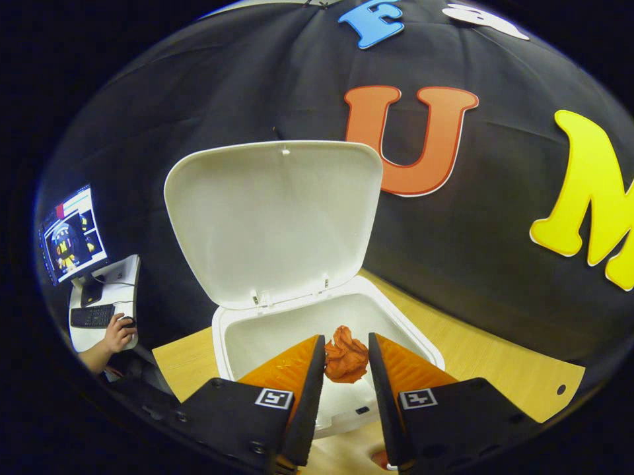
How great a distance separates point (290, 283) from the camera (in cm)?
24.8

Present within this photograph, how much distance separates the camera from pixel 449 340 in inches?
16.47

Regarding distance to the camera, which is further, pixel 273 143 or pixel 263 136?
pixel 263 136

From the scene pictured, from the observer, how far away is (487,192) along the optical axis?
0.294m

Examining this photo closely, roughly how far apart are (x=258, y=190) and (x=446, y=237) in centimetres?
40.7

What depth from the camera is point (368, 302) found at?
10.30 inches

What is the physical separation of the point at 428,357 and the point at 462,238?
32.2 centimetres

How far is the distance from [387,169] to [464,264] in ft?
1.034

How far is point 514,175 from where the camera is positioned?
235mm

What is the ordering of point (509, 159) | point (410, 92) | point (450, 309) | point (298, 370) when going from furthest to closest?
point (450, 309)
point (410, 92)
point (509, 159)
point (298, 370)

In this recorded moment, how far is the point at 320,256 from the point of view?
0.790 ft

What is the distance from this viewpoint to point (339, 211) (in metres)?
0.216

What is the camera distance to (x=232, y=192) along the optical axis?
16.7 cm

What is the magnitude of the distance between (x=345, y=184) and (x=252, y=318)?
20.7 centimetres

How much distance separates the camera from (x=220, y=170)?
6.00 inches

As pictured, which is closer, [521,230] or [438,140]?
[521,230]

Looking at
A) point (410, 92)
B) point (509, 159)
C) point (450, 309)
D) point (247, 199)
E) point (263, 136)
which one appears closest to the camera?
point (247, 199)

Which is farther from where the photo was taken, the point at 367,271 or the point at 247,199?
the point at 367,271

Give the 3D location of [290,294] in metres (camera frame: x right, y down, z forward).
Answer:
(-0.034, 0.081, 0.256)

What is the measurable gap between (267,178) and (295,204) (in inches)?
1.55

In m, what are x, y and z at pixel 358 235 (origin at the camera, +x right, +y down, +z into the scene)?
(0.048, -0.002, 0.243)

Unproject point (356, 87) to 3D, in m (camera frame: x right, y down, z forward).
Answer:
(0.085, -0.468, 0.429)

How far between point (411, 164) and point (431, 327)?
0.487 metres
